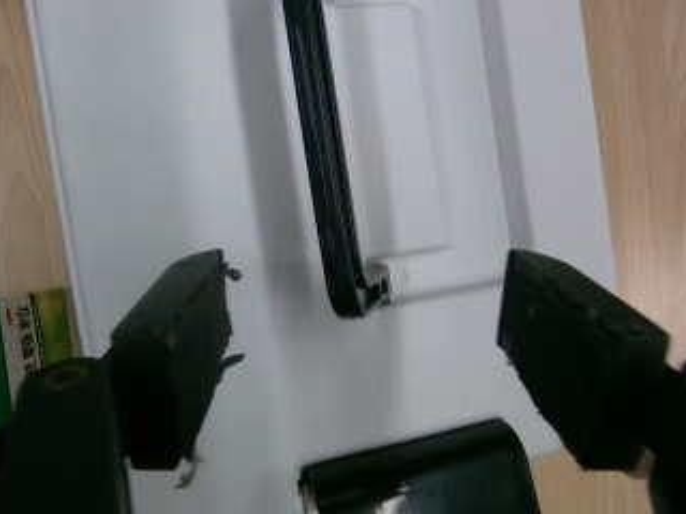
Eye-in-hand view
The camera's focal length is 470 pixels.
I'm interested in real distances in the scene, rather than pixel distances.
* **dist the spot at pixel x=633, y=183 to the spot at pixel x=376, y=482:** 31cm
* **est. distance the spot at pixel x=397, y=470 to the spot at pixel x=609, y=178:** 29cm
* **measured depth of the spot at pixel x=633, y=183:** 34cm
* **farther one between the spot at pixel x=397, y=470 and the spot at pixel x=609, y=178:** The spot at pixel x=609, y=178
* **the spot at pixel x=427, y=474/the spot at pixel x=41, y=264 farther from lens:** The spot at pixel x=41, y=264
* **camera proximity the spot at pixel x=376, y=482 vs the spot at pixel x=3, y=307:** The spot at pixel x=376, y=482
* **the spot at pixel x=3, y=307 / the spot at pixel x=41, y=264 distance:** 7cm
